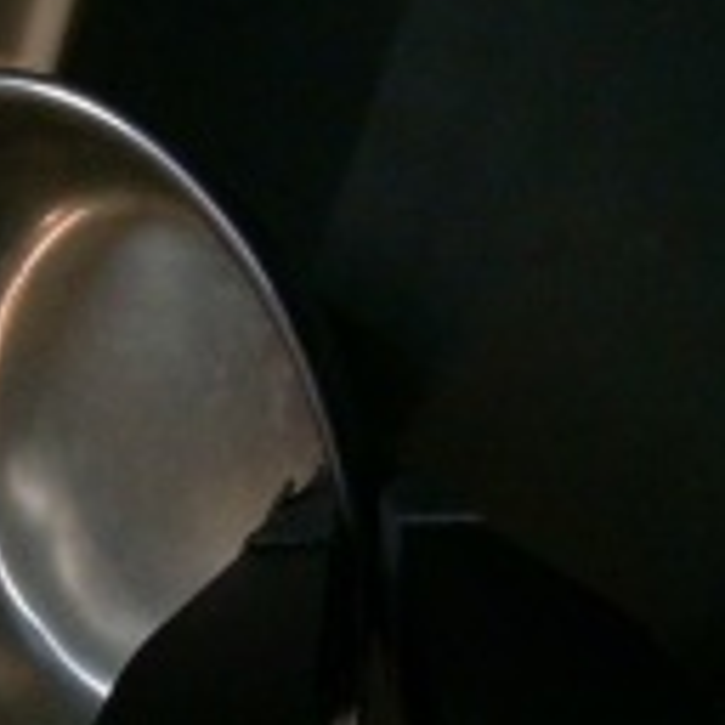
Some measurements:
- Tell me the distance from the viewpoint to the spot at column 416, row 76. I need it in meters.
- 0.205 m or so.
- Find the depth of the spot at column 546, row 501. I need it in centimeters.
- About 21.3 cm.
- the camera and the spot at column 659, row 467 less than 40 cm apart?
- yes
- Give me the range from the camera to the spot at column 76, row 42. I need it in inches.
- It's roughly 8.4 in from the lens.
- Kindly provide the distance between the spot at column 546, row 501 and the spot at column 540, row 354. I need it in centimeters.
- About 2.6 cm apart.
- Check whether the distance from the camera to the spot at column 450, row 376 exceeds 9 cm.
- yes
